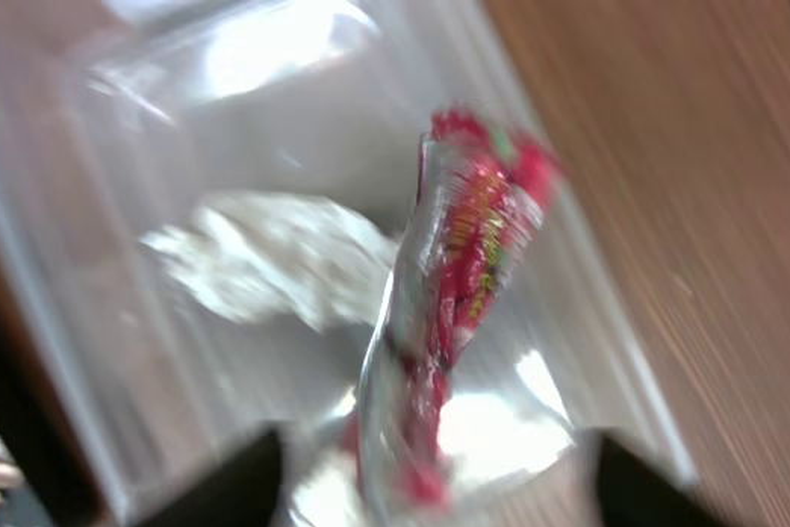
**What forward advance puts the fingertips level with the white tissue at (280, 255)?**
Approx. 0.145 m.

**If you want to line up with the white tissue at (280, 255), is it a left or a right move?**
Left, as far as I can tell.

